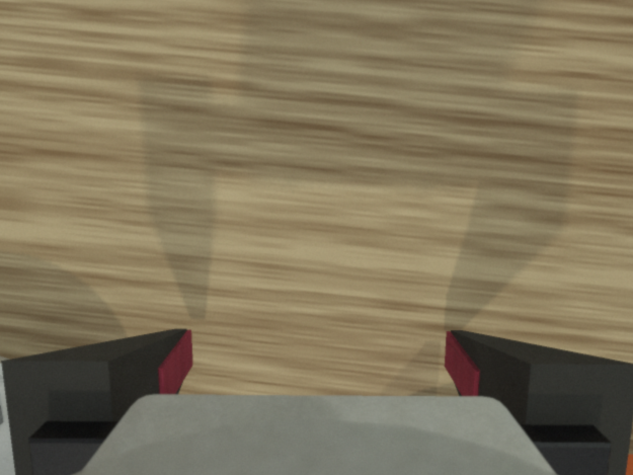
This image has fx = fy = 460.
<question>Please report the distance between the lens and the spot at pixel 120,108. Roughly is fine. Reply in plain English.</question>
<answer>I'd estimate 13 cm.</answer>
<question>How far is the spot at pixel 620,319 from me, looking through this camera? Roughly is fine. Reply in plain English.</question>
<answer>The depth is 13 cm.</answer>
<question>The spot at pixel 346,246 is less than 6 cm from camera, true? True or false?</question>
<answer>false</answer>
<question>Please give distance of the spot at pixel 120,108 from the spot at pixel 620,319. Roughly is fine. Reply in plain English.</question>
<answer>The distance is about 15 cm.</answer>
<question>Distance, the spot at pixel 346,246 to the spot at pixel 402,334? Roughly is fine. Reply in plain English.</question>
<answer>Looks like 3 cm.</answer>
